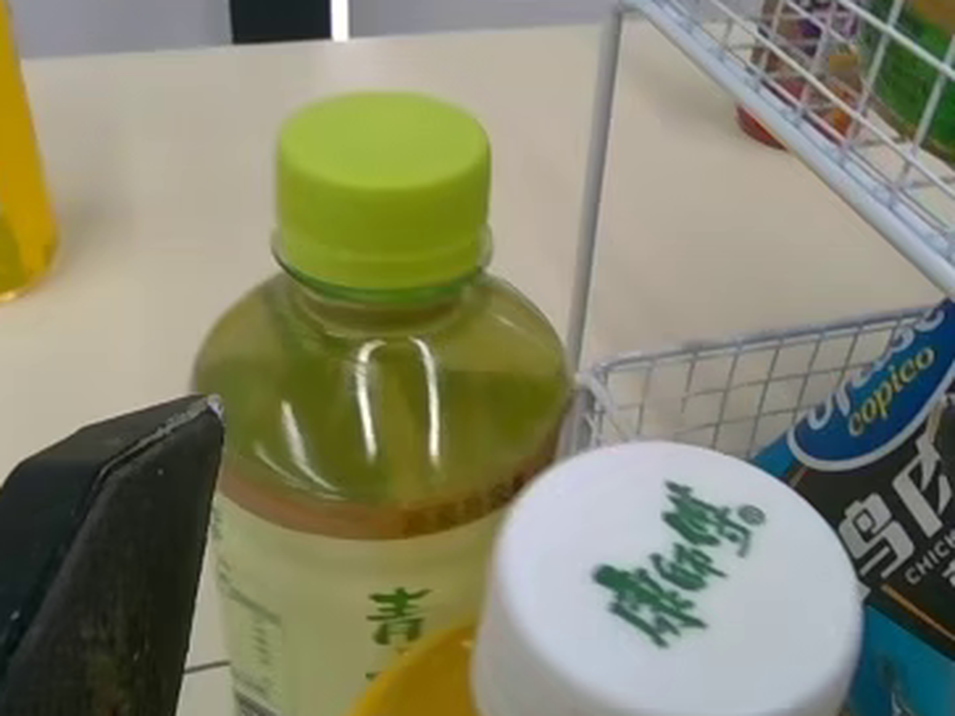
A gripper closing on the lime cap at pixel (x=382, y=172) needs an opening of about 2.8 centimeters.
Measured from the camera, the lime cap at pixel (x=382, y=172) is 13.3 centimeters away.
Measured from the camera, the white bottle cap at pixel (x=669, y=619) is 7.7 centimeters away.
